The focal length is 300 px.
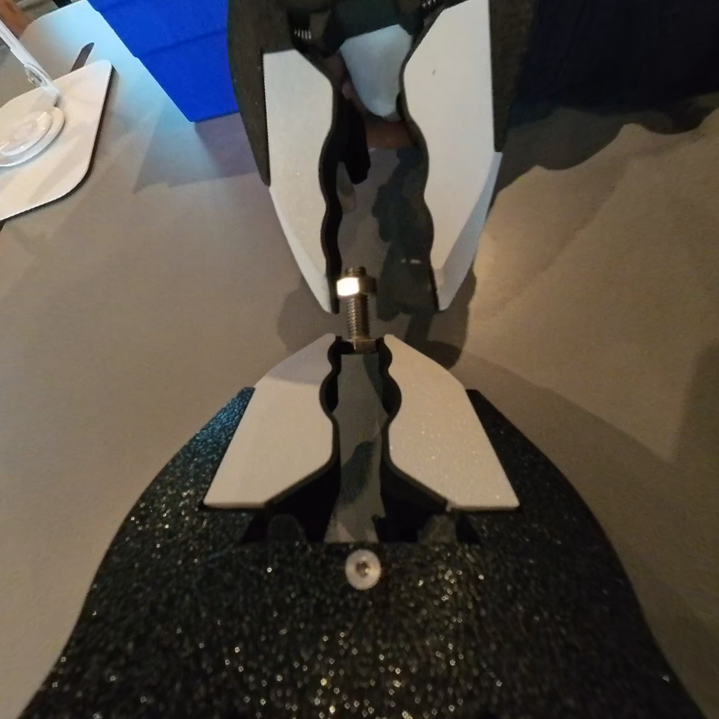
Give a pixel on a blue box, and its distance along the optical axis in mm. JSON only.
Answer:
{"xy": [175, 50], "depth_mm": 219}

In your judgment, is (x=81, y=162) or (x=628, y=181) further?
(x=81, y=162)

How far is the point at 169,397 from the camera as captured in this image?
176 millimetres

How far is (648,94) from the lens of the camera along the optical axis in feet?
0.567

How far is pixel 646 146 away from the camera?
0.543 feet

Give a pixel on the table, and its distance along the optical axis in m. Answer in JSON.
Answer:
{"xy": [136, 311], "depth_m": 0.207}

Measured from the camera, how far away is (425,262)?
0.560 feet

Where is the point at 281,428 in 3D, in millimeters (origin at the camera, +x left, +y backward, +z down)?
(21, -80, 19)

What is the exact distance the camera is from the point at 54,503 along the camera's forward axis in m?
0.168

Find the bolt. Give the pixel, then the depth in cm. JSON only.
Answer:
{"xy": [357, 319], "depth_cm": 12.6}

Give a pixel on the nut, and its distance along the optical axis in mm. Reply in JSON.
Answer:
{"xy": [353, 288], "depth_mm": 123}

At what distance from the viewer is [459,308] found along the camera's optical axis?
6.19 inches

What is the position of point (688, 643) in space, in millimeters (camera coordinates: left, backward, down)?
(-107, -98, 92)

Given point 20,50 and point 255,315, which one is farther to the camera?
point 20,50

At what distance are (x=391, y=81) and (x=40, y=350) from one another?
277mm

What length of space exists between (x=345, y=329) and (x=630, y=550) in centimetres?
14.9

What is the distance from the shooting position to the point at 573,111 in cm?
18.5

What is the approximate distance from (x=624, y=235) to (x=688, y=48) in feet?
0.329

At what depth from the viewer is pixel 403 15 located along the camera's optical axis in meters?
0.097

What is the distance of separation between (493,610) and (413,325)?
0.127 metres

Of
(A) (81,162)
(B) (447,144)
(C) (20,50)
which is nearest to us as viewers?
(B) (447,144)

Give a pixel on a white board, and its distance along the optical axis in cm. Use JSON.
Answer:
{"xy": [58, 163], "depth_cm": 29.3}
